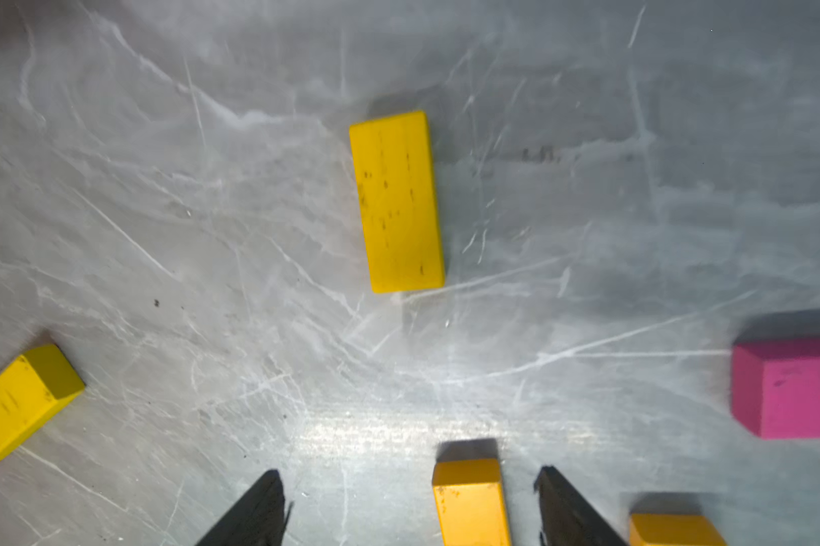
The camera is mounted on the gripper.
Determine the left-right offset of the amber block at (x=474, y=523) from the fingertips.
A) right by 3 centimeters
B) left by 3 centimeters
-> A
Shift the hand to face the loose yellow block at (x=399, y=202): how much over and up or down?
A) left by 1 centimeter, up by 6 centimeters
B) left by 1 centimeter, down by 6 centimeters
-> A
In gripper-forward terms, how far away is the amber block at (x=474, y=523) from the tips?
A) 4 centimeters
B) 3 centimeters
C) 7 centimeters
D) 10 centimeters
-> B
